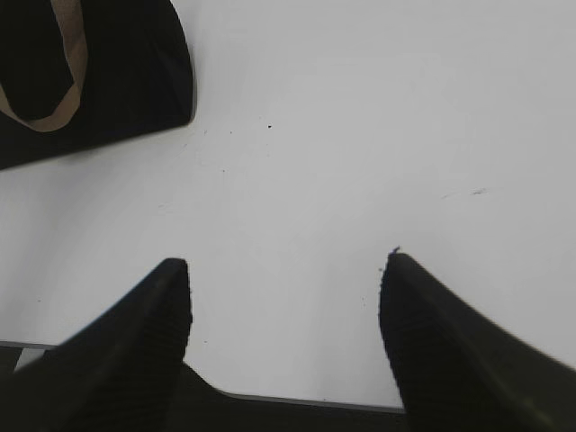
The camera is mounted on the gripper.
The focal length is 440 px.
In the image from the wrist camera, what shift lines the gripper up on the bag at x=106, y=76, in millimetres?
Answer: Left: 172 mm and up: 1 mm
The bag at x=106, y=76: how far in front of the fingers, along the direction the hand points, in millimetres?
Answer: 359 mm
